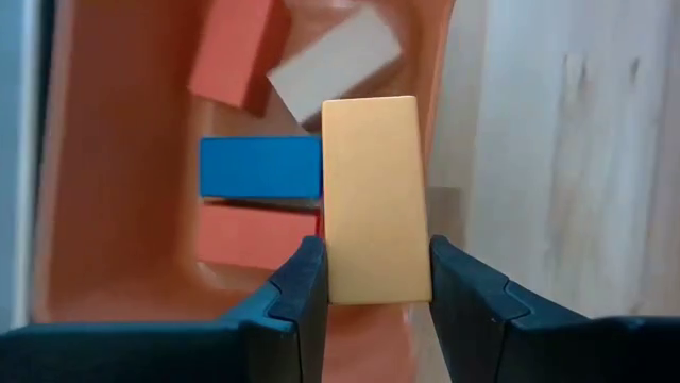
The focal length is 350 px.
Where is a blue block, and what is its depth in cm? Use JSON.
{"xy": [259, 168], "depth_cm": 18.0}
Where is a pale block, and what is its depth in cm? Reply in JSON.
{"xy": [333, 62], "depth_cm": 18.3}
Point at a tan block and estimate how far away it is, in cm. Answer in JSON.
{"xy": [373, 200], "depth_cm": 10.2}
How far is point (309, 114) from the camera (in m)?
0.18
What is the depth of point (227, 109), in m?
0.21
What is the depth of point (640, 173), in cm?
19.3
